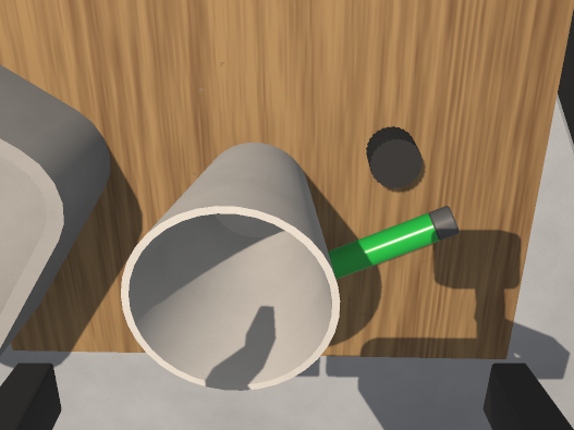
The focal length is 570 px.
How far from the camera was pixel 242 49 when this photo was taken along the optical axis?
288mm

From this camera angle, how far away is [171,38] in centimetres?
28.7

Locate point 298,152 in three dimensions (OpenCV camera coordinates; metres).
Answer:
(0.007, -0.034, 0.311)

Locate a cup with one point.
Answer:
(235, 275)

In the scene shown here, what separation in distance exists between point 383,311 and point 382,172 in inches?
4.11

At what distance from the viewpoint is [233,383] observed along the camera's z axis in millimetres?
238

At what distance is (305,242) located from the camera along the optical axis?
0.681 ft

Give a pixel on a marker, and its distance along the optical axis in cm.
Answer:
(393,242), 31.4 cm

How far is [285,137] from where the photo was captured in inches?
12.11

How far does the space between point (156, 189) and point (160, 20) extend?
0.094 metres

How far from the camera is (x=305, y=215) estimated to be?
0.758ft

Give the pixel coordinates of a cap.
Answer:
(393, 157)

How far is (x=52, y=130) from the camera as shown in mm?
275

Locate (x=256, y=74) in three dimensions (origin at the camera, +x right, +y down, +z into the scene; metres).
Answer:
(-0.016, -0.073, 0.294)

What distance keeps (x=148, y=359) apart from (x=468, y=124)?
250 mm

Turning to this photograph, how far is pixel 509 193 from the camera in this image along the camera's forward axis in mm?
316
